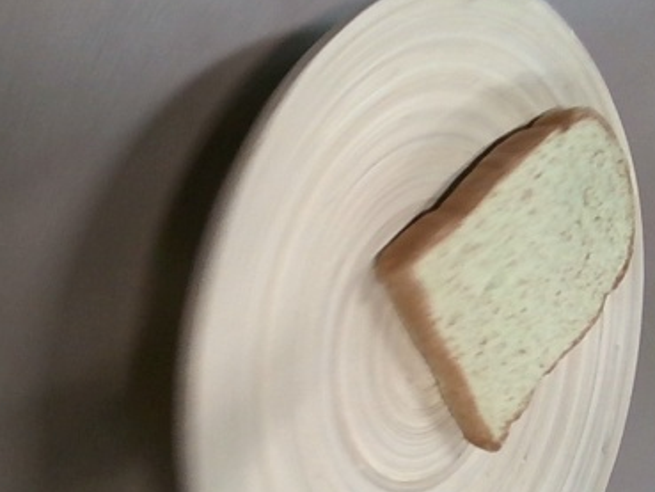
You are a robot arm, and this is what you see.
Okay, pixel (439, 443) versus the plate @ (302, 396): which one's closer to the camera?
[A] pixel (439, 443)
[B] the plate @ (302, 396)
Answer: B
